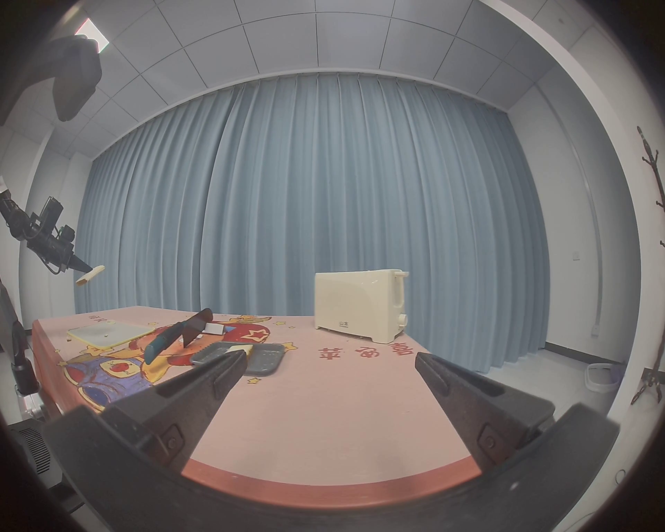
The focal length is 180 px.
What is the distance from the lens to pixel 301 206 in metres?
1.174

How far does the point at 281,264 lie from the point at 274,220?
0.304m

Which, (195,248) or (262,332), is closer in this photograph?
(262,332)

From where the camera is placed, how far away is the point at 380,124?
1214 millimetres

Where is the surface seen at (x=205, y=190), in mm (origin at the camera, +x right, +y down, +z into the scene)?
(-986, -594, 1166)

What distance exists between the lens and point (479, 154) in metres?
1.188

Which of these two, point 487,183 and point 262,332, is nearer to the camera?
point 262,332

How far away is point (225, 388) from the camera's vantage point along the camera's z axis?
66 mm

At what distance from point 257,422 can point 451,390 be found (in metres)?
0.192

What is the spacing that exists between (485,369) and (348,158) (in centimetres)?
204.2

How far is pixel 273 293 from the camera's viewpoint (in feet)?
3.774

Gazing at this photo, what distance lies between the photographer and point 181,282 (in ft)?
3.705

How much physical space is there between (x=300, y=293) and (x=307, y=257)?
23.9 centimetres

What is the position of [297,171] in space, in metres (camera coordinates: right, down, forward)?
(-0.245, -0.682, 1.190)

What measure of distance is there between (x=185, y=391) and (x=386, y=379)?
0.259 meters

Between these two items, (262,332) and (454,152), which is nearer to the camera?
(262,332)

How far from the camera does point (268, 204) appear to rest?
1.177m

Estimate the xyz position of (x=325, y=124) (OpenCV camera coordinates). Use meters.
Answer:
(-0.054, -1.140, 1.213)

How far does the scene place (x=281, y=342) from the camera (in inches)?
15.30

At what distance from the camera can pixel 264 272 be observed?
3.767ft

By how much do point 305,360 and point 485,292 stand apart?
150.3cm
